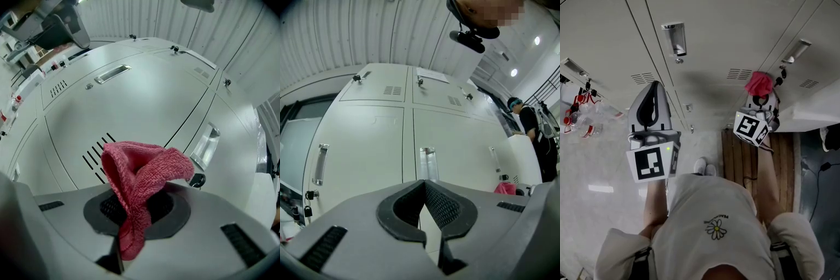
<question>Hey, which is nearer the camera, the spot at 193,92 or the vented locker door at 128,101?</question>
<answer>the vented locker door at 128,101</answer>
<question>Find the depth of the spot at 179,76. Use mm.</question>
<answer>approximately 200 mm</answer>
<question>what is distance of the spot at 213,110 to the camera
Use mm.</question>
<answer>approximately 169 mm</answer>
